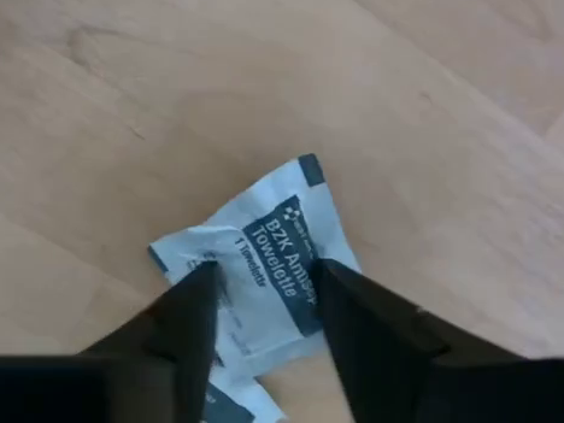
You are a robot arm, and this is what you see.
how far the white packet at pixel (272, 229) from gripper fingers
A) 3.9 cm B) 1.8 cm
B)
